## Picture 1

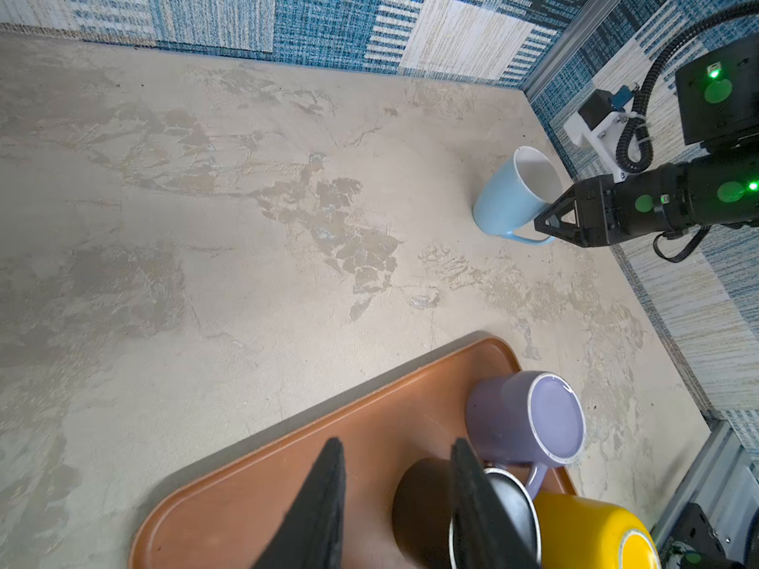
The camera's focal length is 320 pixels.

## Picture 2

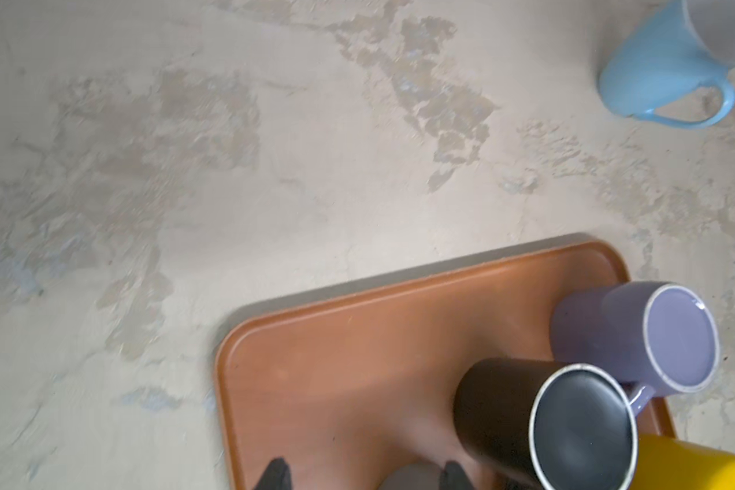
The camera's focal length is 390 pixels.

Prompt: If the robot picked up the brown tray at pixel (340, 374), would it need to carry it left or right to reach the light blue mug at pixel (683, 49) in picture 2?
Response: right

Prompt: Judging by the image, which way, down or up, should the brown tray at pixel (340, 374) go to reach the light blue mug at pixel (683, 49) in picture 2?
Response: up

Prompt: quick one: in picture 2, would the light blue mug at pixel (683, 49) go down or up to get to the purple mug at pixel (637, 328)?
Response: down

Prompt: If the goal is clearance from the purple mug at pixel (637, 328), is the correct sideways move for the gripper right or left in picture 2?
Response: left

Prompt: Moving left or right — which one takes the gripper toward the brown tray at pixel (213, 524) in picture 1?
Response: left

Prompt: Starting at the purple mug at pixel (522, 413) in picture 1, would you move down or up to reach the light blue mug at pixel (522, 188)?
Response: up

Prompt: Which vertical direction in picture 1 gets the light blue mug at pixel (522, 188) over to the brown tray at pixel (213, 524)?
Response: down

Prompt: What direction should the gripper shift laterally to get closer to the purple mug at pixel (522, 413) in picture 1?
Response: right

